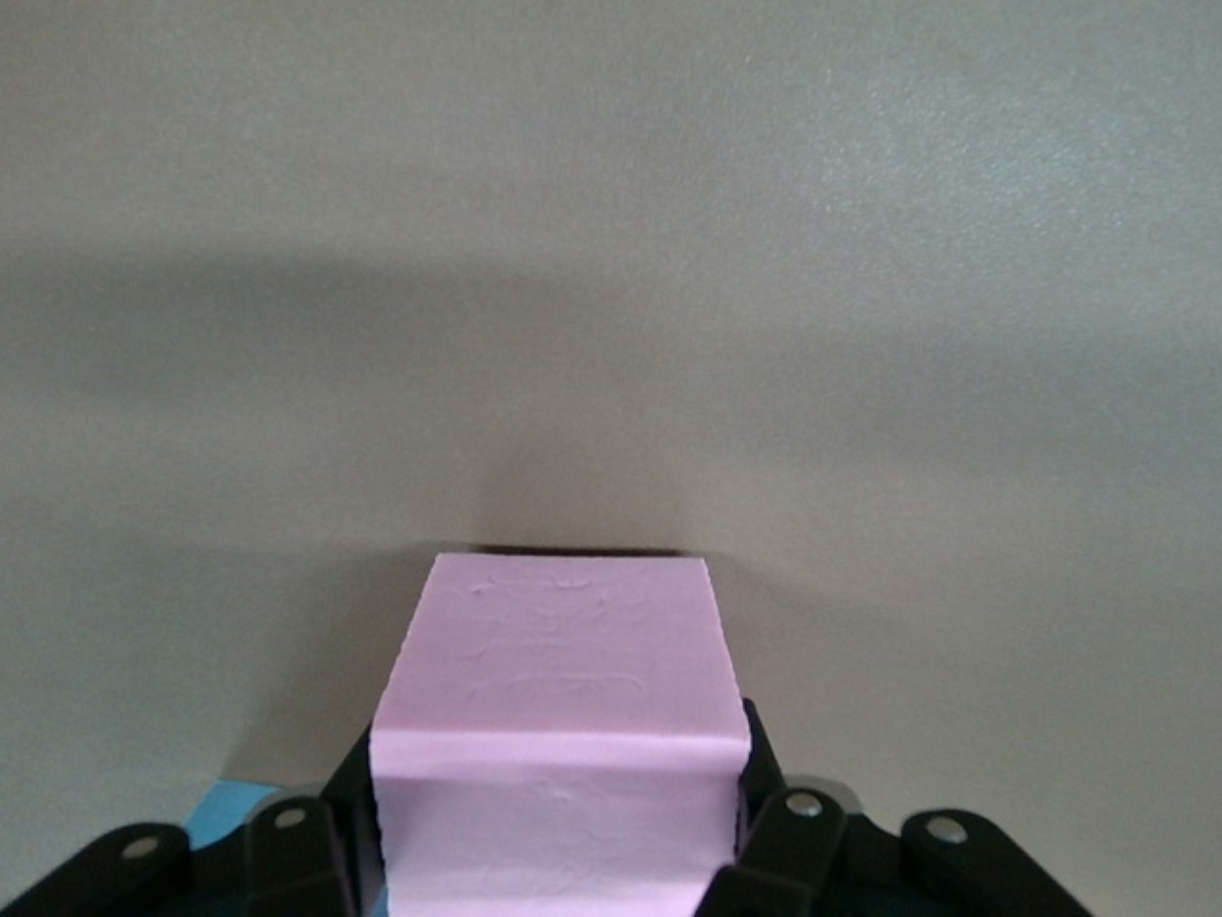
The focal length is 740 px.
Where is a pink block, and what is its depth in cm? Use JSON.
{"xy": [562, 740], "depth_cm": 11.8}
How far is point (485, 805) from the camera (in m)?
0.121
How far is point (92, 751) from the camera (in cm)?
19.6
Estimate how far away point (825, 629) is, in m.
0.186
